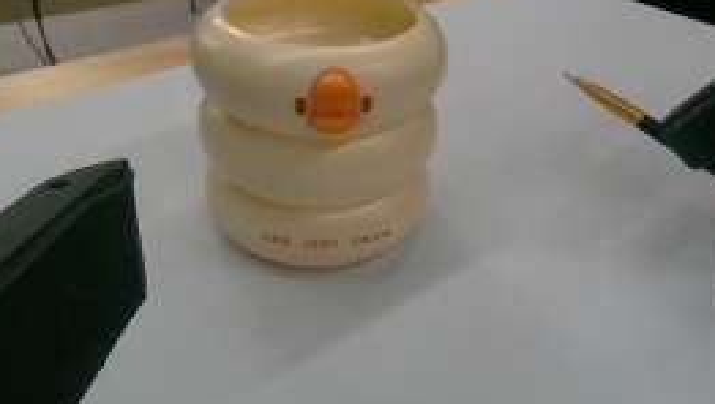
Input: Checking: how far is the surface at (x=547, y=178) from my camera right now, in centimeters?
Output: 32.7 cm from the camera.
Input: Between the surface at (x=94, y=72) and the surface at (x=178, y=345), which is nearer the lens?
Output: the surface at (x=178, y=345)
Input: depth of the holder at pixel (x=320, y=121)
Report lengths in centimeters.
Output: I'd estimate 20.3 cm.
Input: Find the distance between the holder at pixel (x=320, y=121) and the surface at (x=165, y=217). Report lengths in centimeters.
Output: Approximately 12.1 cm.
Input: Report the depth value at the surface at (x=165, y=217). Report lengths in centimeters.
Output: Roughly 28.7 cm.
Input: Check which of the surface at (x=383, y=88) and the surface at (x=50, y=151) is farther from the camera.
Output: The surface at (x=50, y=151) sits farther back.
